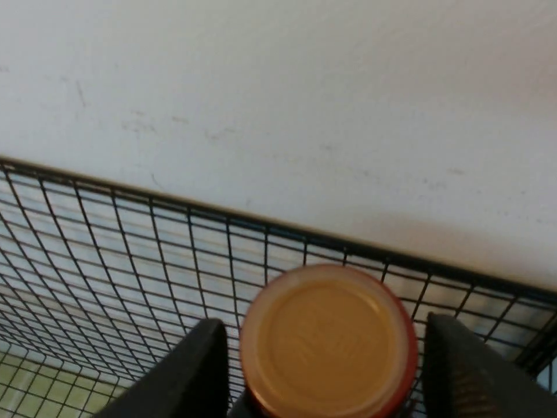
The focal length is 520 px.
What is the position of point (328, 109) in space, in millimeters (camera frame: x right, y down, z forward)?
(13, -26, 138)

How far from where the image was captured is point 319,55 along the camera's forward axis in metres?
0.127

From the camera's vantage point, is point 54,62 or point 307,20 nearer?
point 307,20

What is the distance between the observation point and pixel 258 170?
16.6cm

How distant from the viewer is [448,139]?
0.134m

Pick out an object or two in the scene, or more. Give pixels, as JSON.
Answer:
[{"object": "cap", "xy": [327, 342]}]

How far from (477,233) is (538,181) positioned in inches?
1.13

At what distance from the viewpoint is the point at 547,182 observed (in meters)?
0.136

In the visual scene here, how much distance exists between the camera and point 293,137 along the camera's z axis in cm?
15.0

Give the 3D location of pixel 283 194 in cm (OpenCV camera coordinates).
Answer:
(0.2, -0.5, 17.2)

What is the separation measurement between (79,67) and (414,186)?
10.2 centimetres

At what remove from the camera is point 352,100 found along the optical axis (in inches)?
5.27

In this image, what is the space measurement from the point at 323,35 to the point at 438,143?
0.041m

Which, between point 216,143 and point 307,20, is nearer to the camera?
point 307,20

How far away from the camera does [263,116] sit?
0.147 m

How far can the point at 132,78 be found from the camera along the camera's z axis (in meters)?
0.151

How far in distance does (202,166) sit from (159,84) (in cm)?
3.2
